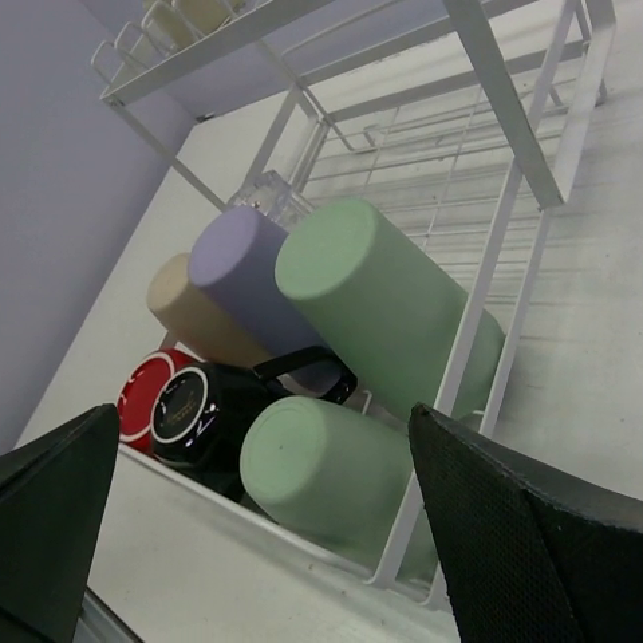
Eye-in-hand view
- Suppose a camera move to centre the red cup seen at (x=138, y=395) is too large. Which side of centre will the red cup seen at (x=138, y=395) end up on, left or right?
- Right.
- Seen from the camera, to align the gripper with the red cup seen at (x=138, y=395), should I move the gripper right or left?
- Left.
